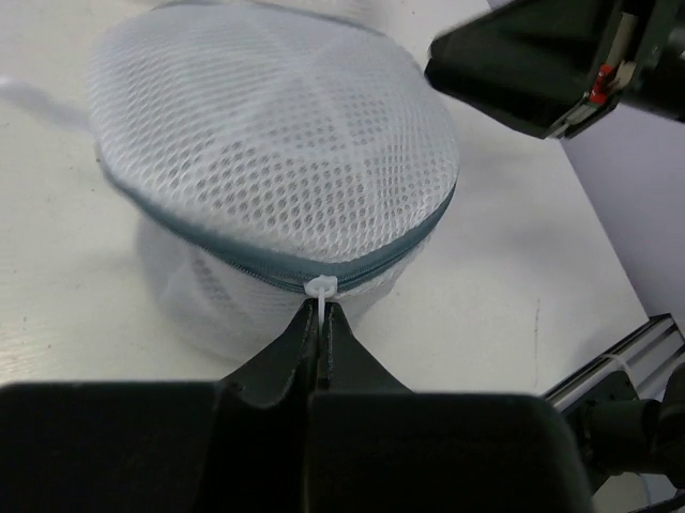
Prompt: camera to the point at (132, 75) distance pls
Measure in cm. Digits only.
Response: 14.9

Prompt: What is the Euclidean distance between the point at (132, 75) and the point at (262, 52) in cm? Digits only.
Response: 4.9

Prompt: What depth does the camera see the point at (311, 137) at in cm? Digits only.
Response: 14.7

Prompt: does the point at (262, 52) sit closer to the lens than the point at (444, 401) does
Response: No

